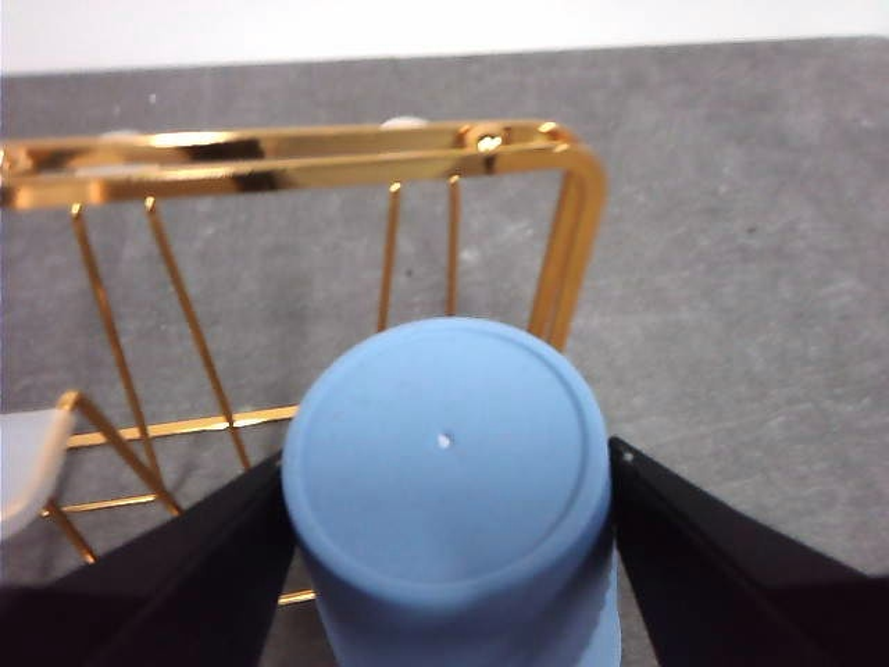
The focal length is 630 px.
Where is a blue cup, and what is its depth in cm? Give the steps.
Position in the image: (446, 464)
Endpoints: (288, 508), (609, 486)
Size in the image = √((609 - 288)² + (508 - 486)²) = 322 px
True size ≈ 4.9 cm
Distance from the camera = focal length × true size / size in the image = 630 × 4.9 / 322 = 9.6 cm
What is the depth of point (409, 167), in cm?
12.6
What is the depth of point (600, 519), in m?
0.097
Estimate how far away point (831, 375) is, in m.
0.334
